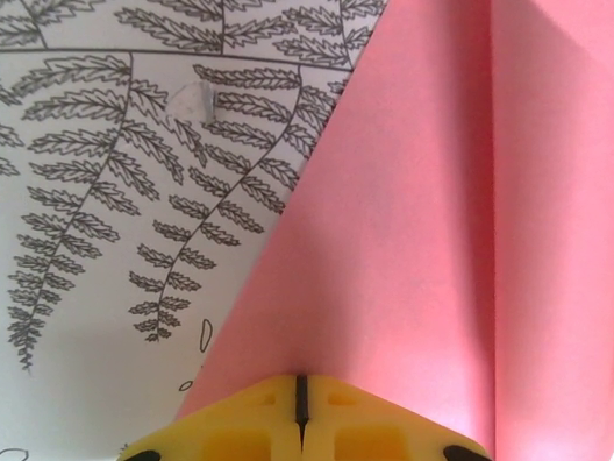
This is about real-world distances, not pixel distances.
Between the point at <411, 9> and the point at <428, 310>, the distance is 55 millimeters.
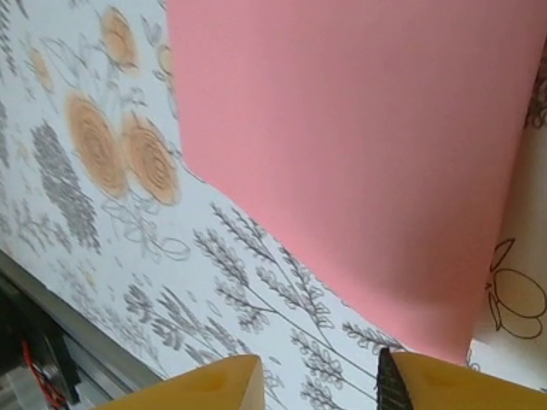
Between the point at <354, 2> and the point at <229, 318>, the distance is 120 millimeters.
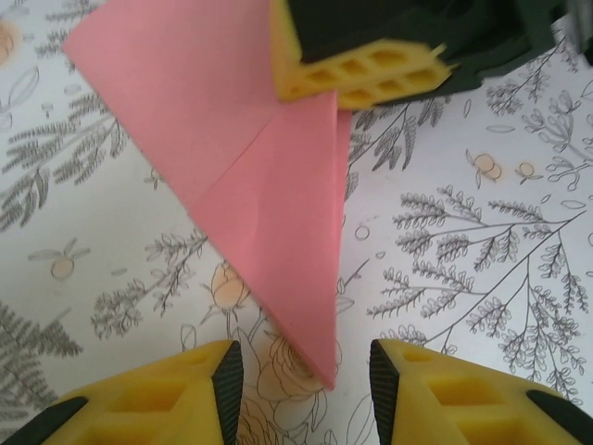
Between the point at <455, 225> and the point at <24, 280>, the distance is 175 millimeters.
